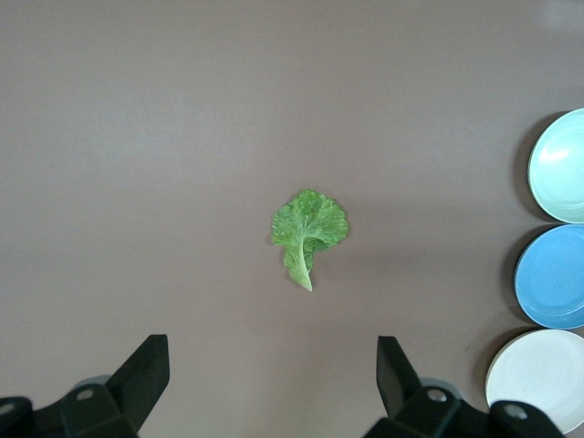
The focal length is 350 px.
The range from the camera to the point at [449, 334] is 0.67 meters.
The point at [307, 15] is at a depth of 0.57 meters.
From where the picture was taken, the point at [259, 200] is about 0.62 meters away.
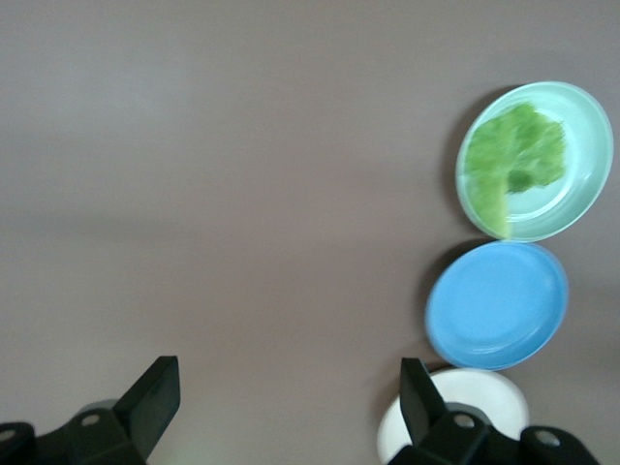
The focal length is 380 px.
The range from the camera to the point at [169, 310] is 0.52 meters.
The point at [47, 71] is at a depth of 0.43 meters.
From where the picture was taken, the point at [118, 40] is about 0.42 meters away.
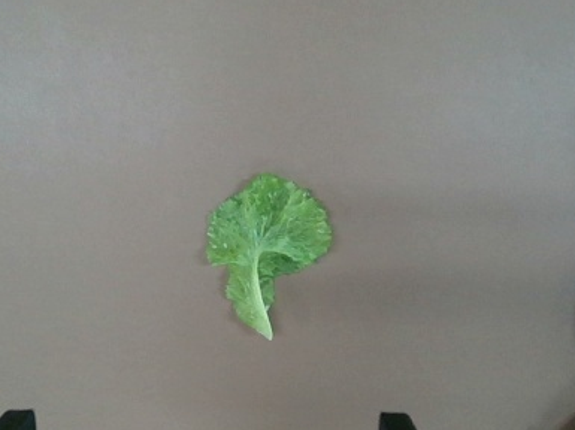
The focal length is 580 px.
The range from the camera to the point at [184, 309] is 0.63 meters.
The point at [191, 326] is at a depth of 0.63 meters.
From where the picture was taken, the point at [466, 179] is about 0.65 meters away.
